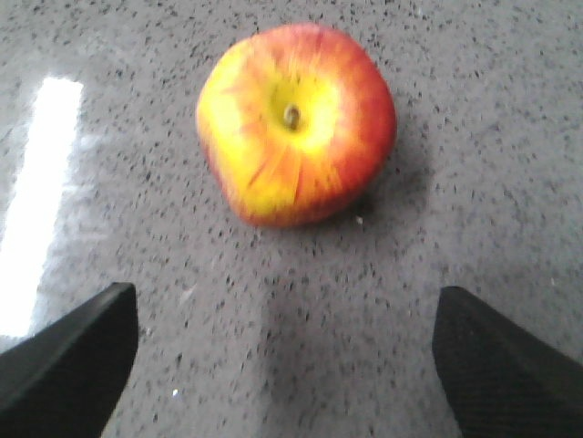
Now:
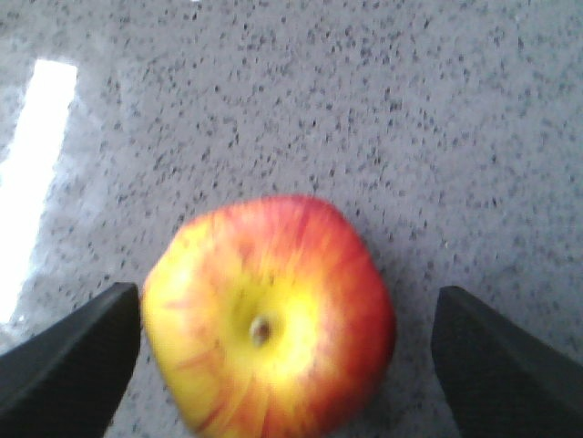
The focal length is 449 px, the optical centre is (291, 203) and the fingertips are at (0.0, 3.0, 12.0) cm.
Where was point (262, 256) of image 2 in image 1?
[290, 59]
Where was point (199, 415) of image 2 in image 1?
[250, 170]
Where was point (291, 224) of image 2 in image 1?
[310, 36]
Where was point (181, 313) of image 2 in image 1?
[233, 95]
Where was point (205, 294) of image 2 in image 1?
[249, 82]
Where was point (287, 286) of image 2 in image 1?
[310, 83]
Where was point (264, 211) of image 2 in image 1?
[290, 28]
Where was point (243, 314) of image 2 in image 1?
[278, 105]
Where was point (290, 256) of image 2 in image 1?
[311, 58]
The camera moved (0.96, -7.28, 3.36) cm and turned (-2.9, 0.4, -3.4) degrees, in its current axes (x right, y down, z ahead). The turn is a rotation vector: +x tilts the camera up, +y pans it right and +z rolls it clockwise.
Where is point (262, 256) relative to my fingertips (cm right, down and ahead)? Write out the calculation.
In image 1: (290, 59)
Lens distortion: small
Without the rotation = (290, 59) rotated by (2.9, -0.4, 3.4) degrees = (296, 34)
Shift in y = 34 - 256 = -222 px
Pixels from centre = 34 - 203 = -169 px
Depth = (focal length × move down - pixels from centre × move ahead) / shift = (449 × (-7.28) - (-169) × 3.36) / (-222) = (-3268.72 - (-567.84)) / (-222) = -2700.88 / (-222) = 12.2 cm
Right of the camera = (x - centre x) × depth / focal length = (262 - 291) × 12.2 / 449 = -0.8 cm
Down from the camera = (y - centre y) × depth / focal length = (256 - 203) × 12.2 / 449 = 1.4 cm
Offset = (right, down, depth) - fingertips = (-0.8, 1.4, 12.2) - (0.0, 3.0, 12.0) = (-0.8, -1.6, 0.2) cm
Between the fingers? maybe
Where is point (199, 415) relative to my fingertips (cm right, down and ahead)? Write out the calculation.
In image 1: (250, 170)
Lens distortion: small
Without the rotation = (250, 170) rotated by (2.9, -0.4, 3.4) degrees = (249, 145)
Shift in y = 145 - 415 = -270 px
Pixels from centre = 145 - 203 = -58 px
Depth = (focal length × move down - pixels from centre × move ahead) / shift = (449 × (-7.28) - (-58) × 3.36) / (-270) = (-3268.72 - (-194.88)) / (-270) = -3073.84 / (-270) = 11.4 cm
Right of the camera = (x - centre x) × depth / focal length = (199 - 291) × 11.4 / 449 = -2.3 cm
Down from the camera = (y - centre y) × depth / focal length = (415 - 203) × 11.4 / 449 = 5.4 cm
Offset = (right, down, depth) - fingertips = (-2.3, 5.4, 11.4) - (0.0, 3.0, 12.0) = (-2.3, 2.4, -0.6) cm
Between the fingers? no
